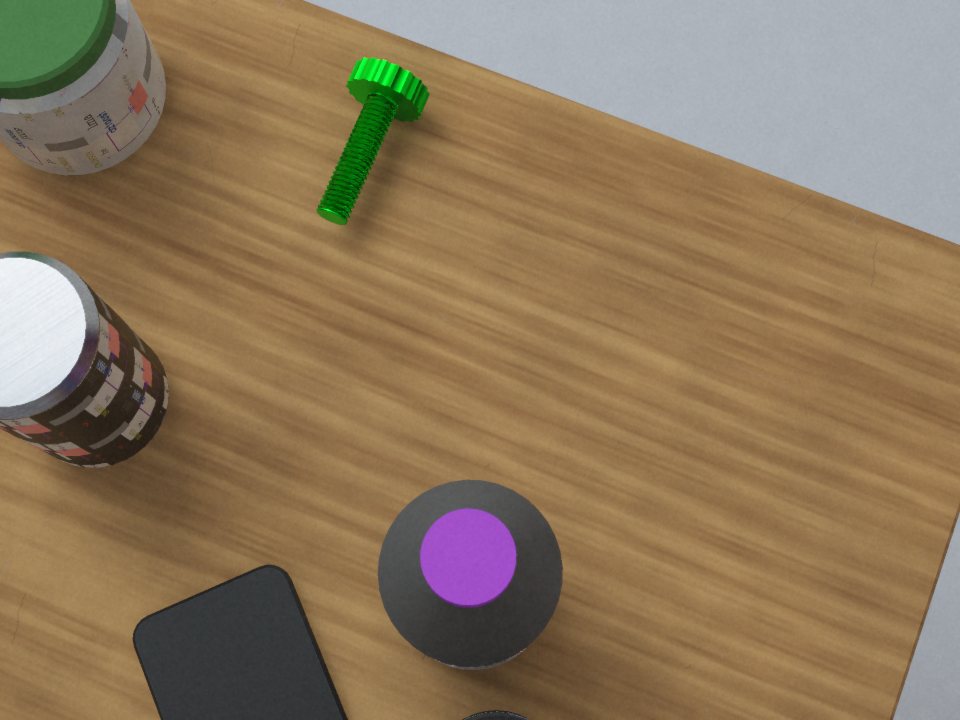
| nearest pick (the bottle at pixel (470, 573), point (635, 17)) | The bottle at pixel (470, 573). |
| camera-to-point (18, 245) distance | 0.635 meters. |
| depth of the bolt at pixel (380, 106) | 0.623 meters. |
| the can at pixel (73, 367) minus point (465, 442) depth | -0.116 meters. |
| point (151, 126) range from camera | 0.638 meters. |
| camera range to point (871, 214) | 0.637 meters. |
